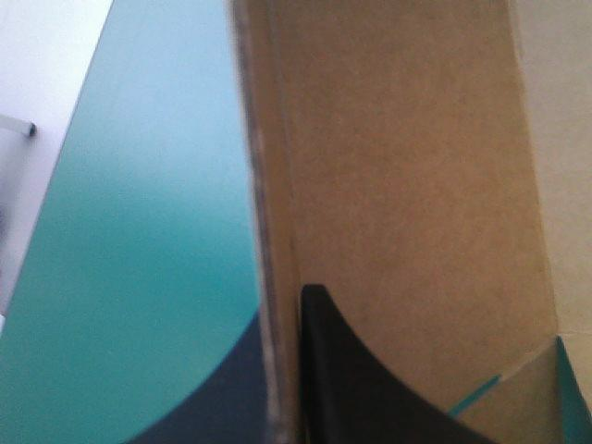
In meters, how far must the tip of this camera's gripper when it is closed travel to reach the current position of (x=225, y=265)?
0.30

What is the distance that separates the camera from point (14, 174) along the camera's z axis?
5.496 ft

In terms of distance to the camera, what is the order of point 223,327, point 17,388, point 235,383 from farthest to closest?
point 17,388
point 223,327
point 235,383

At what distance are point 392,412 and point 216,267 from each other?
1.196ft

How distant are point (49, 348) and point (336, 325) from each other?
51.3 cm

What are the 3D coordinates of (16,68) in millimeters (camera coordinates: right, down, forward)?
(-1007, -477, 1687)

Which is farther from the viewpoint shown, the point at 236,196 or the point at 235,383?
the point at 236,196

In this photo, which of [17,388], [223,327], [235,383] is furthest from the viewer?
[17,388]

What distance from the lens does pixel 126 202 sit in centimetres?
48.0

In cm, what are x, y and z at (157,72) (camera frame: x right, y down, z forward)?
(-14.2, -13.4, 48.4)

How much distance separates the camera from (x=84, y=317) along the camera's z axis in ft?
1.59

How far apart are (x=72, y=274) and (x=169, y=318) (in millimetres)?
143

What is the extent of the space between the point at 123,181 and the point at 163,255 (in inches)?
3.84

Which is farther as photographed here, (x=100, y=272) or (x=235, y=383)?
(x=100, y=272)

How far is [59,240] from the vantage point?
518 millimetres

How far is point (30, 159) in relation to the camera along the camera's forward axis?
1.64 m

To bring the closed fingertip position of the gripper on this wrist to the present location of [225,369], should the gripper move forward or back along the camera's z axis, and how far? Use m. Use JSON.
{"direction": "back", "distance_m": 0.041}

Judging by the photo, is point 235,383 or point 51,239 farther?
point 51,239

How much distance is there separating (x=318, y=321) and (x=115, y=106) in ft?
1.55

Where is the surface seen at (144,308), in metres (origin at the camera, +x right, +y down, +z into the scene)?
(-0.144, 0.107, 0.450)

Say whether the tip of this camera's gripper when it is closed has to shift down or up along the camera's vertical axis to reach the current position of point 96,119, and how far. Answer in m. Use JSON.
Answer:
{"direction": "up", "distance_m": 0.121}

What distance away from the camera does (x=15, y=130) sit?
1.68m

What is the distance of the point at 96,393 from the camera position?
46.6 centimetres

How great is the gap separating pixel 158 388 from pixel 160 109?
27.4cm

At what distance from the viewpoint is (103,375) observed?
465 millimetres

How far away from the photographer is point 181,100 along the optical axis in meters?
0.46

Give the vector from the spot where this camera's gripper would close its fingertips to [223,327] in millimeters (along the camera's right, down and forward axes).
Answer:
(-63, 83, 286)
